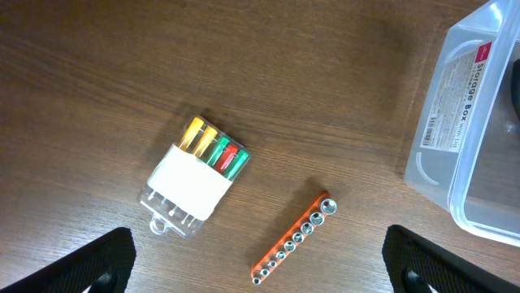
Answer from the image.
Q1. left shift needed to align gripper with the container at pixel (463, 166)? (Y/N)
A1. N.

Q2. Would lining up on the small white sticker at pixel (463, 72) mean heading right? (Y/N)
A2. Y.

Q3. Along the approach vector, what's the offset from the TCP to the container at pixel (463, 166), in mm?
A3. 78 millimetres.

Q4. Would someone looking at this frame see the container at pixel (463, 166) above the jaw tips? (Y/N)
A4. Y.

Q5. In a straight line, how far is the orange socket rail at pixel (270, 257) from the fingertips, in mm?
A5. 196 millimetres.

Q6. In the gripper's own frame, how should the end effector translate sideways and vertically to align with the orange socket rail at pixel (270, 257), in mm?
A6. Right by 10 millimetres, then down by 151 millimetres.

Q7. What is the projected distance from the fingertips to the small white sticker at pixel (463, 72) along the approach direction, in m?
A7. 0.134 metres.

